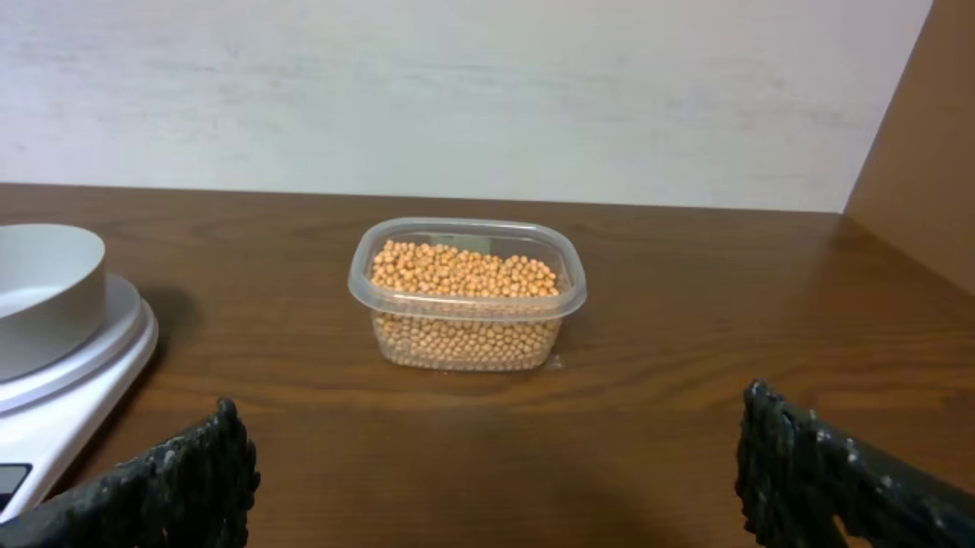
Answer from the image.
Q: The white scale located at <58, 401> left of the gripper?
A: yes
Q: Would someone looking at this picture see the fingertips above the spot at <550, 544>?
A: yes
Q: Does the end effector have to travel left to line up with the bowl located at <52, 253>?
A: yes
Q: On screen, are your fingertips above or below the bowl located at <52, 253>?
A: below
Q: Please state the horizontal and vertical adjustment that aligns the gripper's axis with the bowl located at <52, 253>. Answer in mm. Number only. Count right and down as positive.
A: (-284, 51)
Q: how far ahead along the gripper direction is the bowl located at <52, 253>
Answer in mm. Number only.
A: 223
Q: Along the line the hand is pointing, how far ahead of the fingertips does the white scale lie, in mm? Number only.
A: 145
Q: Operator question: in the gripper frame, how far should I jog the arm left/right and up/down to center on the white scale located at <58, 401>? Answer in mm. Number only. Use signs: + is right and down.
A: (-238, 108)
